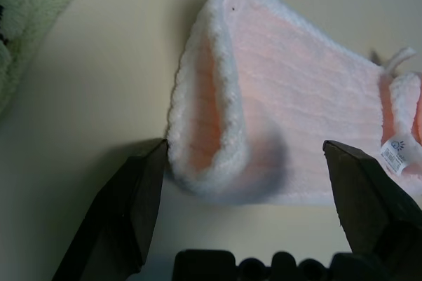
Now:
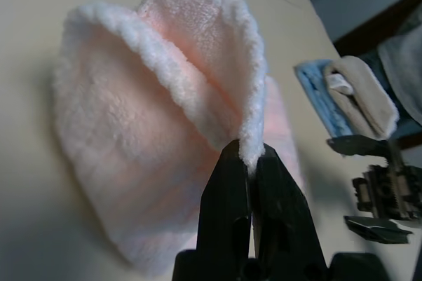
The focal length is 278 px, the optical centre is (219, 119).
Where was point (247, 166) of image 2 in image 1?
on the gripper
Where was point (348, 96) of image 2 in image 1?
out of view
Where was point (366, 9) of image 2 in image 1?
out of view
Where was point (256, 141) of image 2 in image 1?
moved
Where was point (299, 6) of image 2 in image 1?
out of view
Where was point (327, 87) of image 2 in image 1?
out of view
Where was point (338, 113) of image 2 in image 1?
out of view
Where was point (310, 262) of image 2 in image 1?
on the gripper
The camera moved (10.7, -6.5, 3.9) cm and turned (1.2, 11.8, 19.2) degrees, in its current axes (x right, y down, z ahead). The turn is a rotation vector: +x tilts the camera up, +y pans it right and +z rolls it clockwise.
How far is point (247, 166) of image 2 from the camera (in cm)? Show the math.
Same point in image 1: it moves with the camera, so can't triangulate
Estimated depth ≈ 9.6 cm
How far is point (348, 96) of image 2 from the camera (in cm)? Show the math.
Same point in image 1: out of view, so can't triangulate
Estimated depth ≈ 46.0 cm
